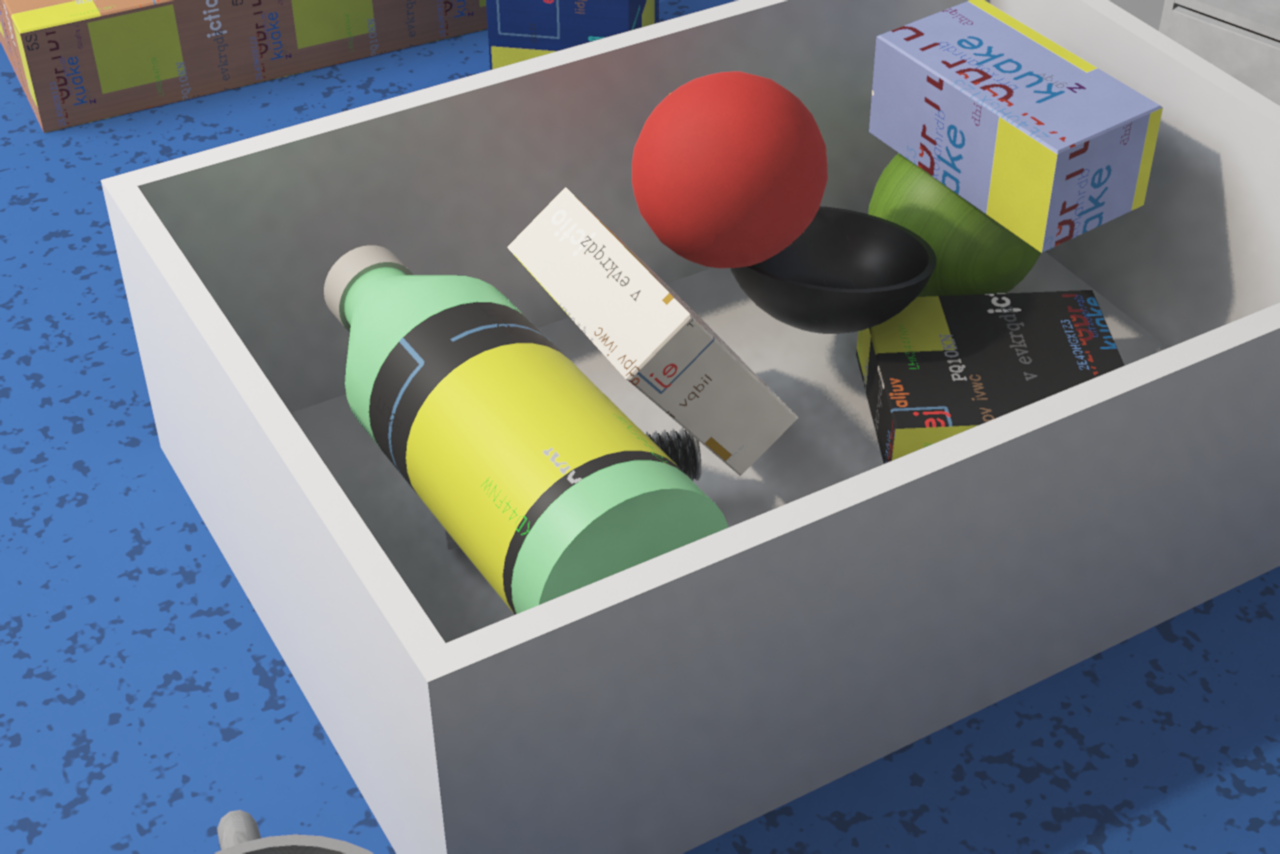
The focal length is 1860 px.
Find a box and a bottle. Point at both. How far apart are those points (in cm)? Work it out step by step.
Box: pixel (651, 333), depth ≈ 59.3 cm
Bottle: pixel (505, 433), depth ≈ 53.4 cm
Gap in the image plane ≈ 5.3 cm
Depth gap = 59.3 − 53.4 = 5.9 cm
Straight-line distance = √(gap in the image plane² + depth gap²) = √(5.3² + 5.9²) = 7.9 cm
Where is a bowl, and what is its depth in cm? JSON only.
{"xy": [844, 264], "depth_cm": 73.2}
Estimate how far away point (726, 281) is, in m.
0.782
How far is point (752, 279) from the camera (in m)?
0.679
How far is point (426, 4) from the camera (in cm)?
92.8
